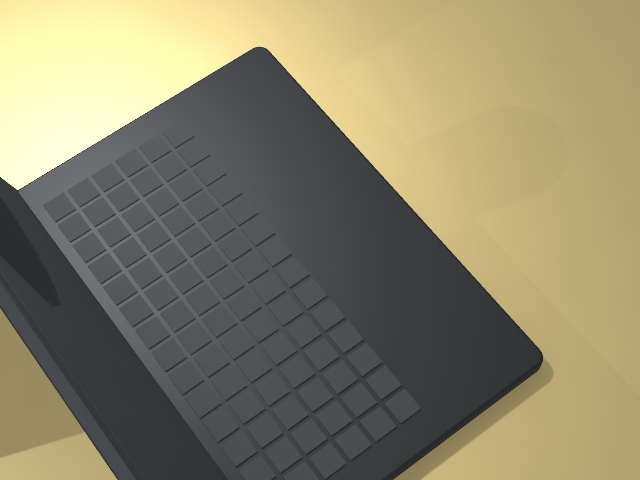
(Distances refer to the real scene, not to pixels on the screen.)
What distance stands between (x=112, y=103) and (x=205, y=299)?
6.99 inches

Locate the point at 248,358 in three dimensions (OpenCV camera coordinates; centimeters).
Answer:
(-4.4, 7.4, 73.8)

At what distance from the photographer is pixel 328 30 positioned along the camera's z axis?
0.873 m

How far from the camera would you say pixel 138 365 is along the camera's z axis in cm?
71.6

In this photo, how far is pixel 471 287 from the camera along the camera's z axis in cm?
76.0

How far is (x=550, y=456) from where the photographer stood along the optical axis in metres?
0.719

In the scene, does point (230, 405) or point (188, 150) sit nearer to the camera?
point (230, 405)

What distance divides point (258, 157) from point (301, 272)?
9.3 cm

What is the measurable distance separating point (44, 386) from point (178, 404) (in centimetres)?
8.9

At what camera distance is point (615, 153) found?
81.9cm

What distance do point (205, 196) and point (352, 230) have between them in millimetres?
101

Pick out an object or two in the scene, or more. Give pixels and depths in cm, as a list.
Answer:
- laptop [248, 295]: 75.9 cm

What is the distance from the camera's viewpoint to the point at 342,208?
2.587ft

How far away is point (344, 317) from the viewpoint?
750mm

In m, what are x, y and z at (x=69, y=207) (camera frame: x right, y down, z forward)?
(-0.167, -0.022, 0.791)

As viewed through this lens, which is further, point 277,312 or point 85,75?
point 85,75

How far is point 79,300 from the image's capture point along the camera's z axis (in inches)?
27.64

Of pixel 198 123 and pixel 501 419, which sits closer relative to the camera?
pixel 501 419
